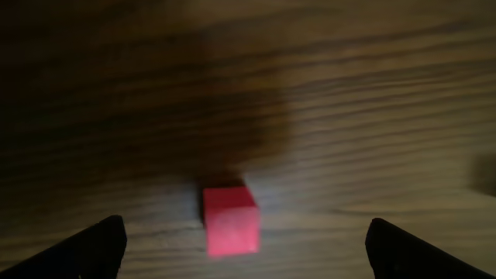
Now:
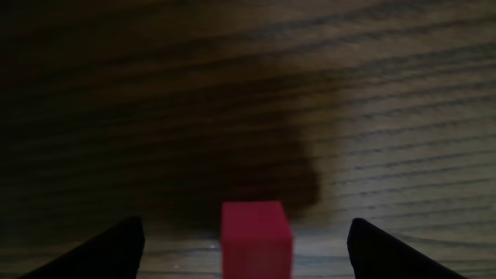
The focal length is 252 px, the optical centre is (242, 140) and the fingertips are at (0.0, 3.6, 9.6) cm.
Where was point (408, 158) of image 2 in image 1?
[338, 151]
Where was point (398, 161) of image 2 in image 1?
[331, 154]
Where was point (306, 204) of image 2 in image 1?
[266, 188]
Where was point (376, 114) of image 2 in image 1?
[313, 118]
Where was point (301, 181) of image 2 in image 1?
[261, 171]
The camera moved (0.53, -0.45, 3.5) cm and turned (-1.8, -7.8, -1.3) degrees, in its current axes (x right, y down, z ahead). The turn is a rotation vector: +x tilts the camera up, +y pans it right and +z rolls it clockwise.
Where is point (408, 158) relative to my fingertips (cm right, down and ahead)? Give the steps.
Same point in image 1: (338, 151)
Lens distortion: small
Corrected for the turn = (338, 151) rotated by (1.8, 7.8, 1.3) degrees = (379, 146)
Shift in x = 379 - 408 = -29 px
Pixels from centre = 379 - 242 = 137 px
Depth = (focal length * move right - pixels from centre * move ahead) / shift = (252 * 0.53 - 137 * 3.5) / (-29) = (133.56 - 479.5) / (-29) = -345.94 / (-29) = 11.9 cm
Right of the camera = (x - centre x) * depth / focal length = (408 - 242) * 11.9 / 252 = 7.8 cm
Down from the camera = (y - centre y) * depth / focal length = (158 - 140) * 11.9 / 252 = 0.9 cm
From the fingertips = (right, down, depth) - fingertips = (7.8, 0.9, 11.9) - (0.0, 3.6, 9.6) = (7.8, -2.7, 2.3) cm
Is that point where the fingertips would close? no
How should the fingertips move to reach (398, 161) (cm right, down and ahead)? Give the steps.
Same point in image 1: (331, 154)
Lens distortion: small, but the point shifts too little to triangulate reliably
Estimated depth ~ 11.7 cm
Right of the camera = (x - centre x) * depth / focal length = (398 - 242) * 11.7 / 252 = 7.2 cm
Down from the camera = (y - centre y) * depth / focal length = (161 - 140) * 11.7 / 252 = 1.0 cm
From the fingertips = (right, down, depth) - fingertips = (7.2, 1.0, 11.7) - (0.0, 3.6, 9.6) = (7.2, -2.6, 2.1) cm
Is that point where the fingertips would close? no
